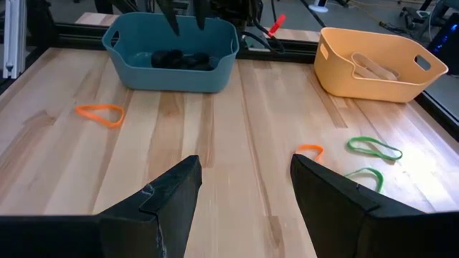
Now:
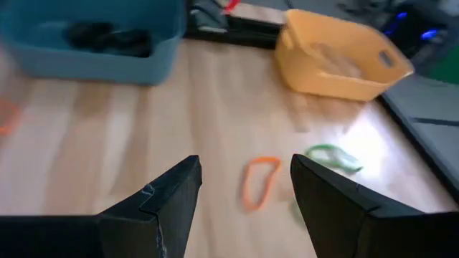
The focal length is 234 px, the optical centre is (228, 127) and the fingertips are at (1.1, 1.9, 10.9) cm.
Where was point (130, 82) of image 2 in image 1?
[197, 91]
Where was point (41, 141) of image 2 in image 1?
[140, 132]
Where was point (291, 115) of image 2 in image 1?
[332, 114]
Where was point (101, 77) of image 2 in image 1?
[177, 89]
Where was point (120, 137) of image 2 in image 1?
[193, 131]
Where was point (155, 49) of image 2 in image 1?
[218, 63]
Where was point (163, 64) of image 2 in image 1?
[221, 76]
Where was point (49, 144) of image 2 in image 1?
[145, 135]
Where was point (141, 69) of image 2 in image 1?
[205, 80]
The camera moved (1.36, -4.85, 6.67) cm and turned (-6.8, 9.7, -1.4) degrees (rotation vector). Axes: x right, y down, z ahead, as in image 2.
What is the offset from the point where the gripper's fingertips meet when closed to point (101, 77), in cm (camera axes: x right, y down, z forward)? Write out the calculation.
Match in image 1: (177, 89)
Lens distortion: small
Corrected for the turn = (177, 89) rotated by (6.8, -9.7, 1.4) degrees = (133, 55)
Shift in x = 133 - 101 = 32 px
Pixels from centre = 133 - 228 = -95 px
Depth = (focal length * move right - pixels from centre * move ahead) / shift = (234 * 1.36 - (-95) * 6.67) / 32 = (318.24 - (-633.65)) / 32 = 951.89 / 32 = 29.7 cm
Right of the camera = (x - centre x) * depth / focal length = (101 - 228) * 29.7 / 234 = -16.1 cm
Down from the camera = (y - centre y) * depth / focal length = (77 - 127) * 29.7 / 234 = -6.3 cm
Offset = (right, down, depth) - fingertips = (-16.1, -6.3, 29.7) - (1.1, 1.9, 10.9) = (-17.2, -8.2, 18.8) cm
Would the fingertips close on that exact spot? no
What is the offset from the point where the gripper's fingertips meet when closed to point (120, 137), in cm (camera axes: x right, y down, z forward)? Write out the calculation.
Match in image 1: (193, 131)
Lens distortion: small
Corrected for the turn = (193, 131) rotated by (6.8, -9.7, 1.4) degrees = (151, 101)
Shift in y = 101 - 137 = -36 px
Pixels from centre = 101 - 127 = -26 px
Depth = (focal length * move down - pixels from centre * move ahead) / shift = (234 * (-4.85) - (-26) * 6.67) / (-36) = (-1134.9 - (-173.42)) / (-36) = -961.48 / (-36) = 26.7 cm
Right of the camera = (x - centre x) * depth / focal length = (120 - 228) * 26.7 / 234 = -12.3 cm
Down from the camera = (y - centre y) * depth / focal length = (137 - 127) * 26.7 / 234 = 1.1 cm
Offset = (right, down, depth) - fingertips = (-12.3, 1.1, 26.7) - (1.1, 1.9, 10.9) = (-13.4, -0.8, 15.8) cm
Would the fingertips close on that exact spot? no
